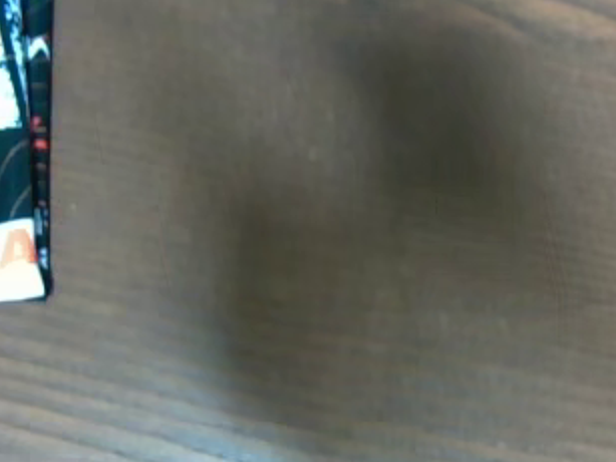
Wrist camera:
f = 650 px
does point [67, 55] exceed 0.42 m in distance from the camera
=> no
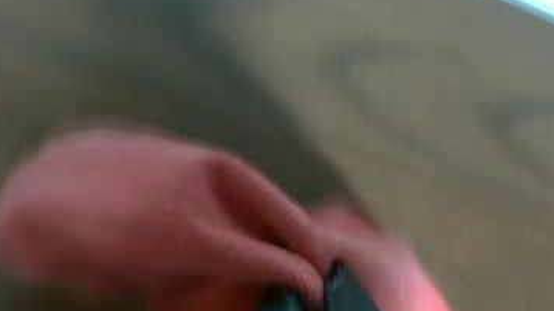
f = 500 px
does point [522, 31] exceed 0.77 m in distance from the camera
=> no
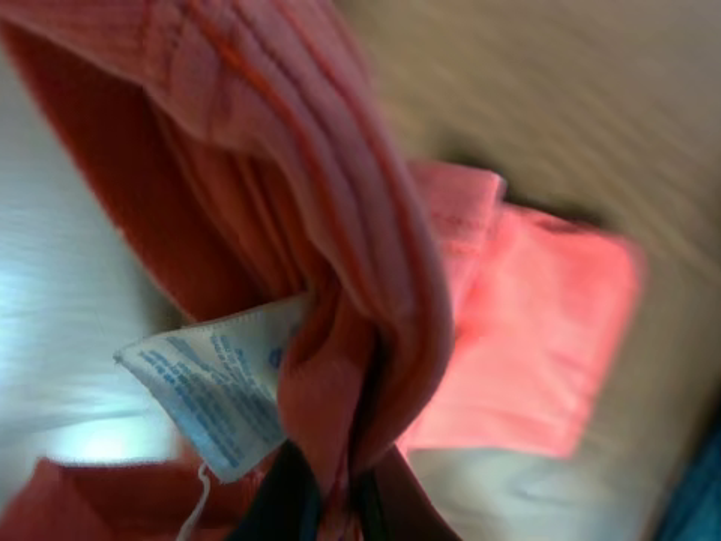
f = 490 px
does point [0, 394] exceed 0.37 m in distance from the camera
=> no
